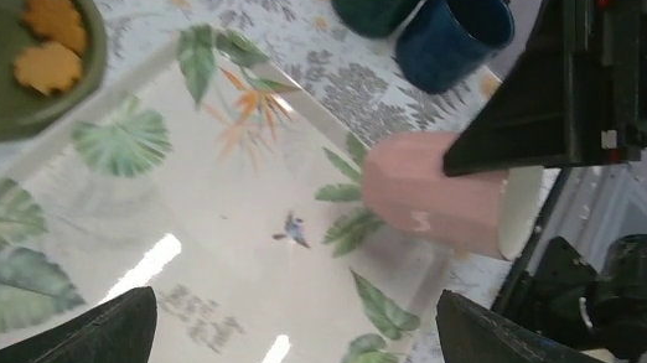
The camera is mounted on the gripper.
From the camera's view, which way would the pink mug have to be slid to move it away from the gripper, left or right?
Right.
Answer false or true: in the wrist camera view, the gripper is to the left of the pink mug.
True.
